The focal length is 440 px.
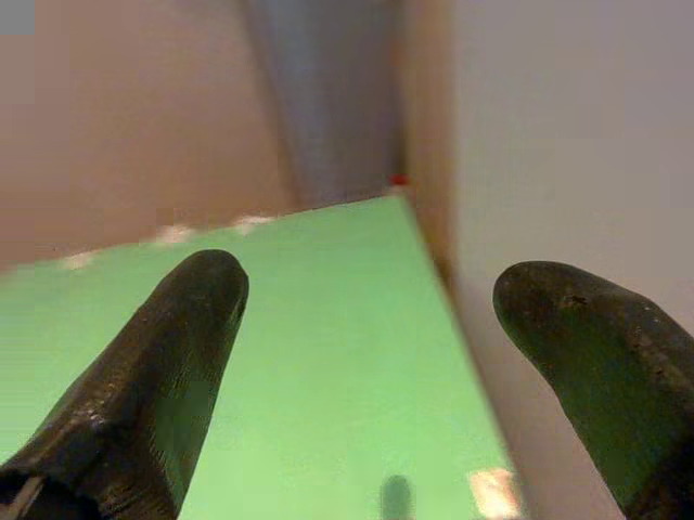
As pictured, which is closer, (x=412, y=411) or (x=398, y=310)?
(x=412, y=411)

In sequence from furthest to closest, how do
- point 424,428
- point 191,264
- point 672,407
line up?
1. point 424,428
2. point 191,264
3. point 672,407

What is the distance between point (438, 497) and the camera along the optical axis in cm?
25.9

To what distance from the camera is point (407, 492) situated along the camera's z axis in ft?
0.87

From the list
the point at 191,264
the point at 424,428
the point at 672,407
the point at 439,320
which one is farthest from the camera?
the point at 439,320

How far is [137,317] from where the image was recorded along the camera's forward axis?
0.07 metres

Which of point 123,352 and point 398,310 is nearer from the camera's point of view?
point 123,352

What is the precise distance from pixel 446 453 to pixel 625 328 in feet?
0.79

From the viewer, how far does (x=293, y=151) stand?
0.92 meters

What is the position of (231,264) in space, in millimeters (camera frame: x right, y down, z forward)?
(-25, 2, 95)

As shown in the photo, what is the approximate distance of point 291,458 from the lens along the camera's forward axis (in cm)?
29.4

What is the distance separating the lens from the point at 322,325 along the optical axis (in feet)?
1.27

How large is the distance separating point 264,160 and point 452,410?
29.10 inches

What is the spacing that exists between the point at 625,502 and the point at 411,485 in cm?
22.0

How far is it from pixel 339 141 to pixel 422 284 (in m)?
0.57

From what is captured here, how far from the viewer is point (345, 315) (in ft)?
1.29

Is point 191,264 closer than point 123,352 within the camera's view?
No

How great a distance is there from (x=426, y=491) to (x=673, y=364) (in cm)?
23.8

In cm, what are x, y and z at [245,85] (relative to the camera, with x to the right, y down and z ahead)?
(-19.8, -33.2, 85.2)

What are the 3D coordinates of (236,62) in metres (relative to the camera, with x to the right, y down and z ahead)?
(-0.211, -0.369, 0.834)

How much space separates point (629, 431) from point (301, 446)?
0.26 meters

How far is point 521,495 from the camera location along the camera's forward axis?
253mm

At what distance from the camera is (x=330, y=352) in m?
0.36
